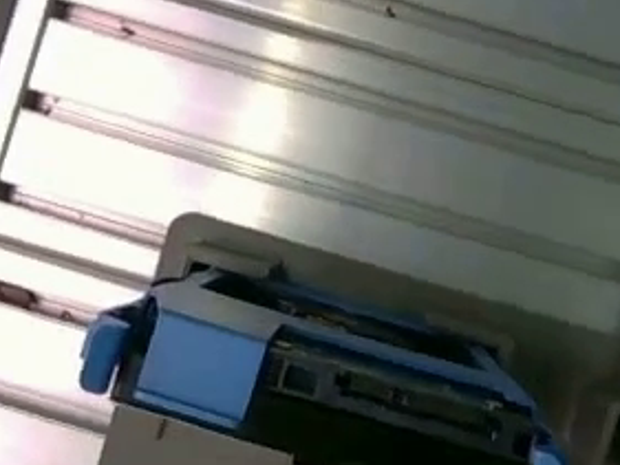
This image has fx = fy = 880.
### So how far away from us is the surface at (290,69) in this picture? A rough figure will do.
approx. 368 millimeters

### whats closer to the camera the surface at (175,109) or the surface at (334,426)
the surface at (334,426)

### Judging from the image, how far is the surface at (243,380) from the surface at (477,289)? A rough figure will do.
approx. 176 millimeters

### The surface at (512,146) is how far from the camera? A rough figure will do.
approx. 362 millimeters

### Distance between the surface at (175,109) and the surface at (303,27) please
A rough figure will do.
approx. 64 millimeters

